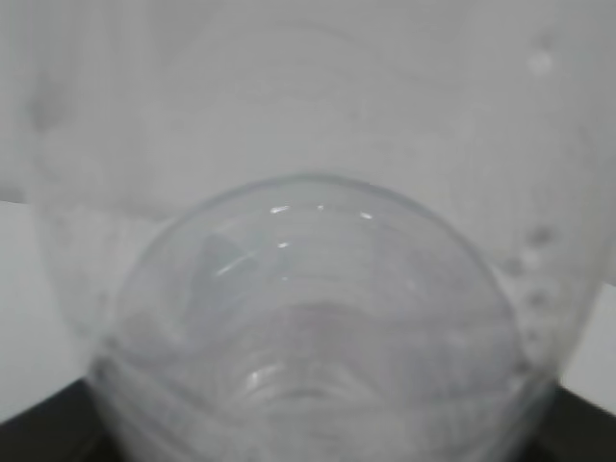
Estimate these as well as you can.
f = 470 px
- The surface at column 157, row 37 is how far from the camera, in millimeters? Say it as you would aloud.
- three hundred seventy-five millimetres
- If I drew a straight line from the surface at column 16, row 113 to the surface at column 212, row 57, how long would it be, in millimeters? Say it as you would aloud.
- one hundred ninety-four millimetres
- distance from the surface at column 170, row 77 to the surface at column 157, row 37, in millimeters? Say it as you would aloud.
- thirty-two millimetres
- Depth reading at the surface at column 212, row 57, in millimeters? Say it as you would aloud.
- three hundred seventy-nine millimetres
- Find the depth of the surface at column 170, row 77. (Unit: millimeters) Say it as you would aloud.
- three hundred ninety-three millimetres
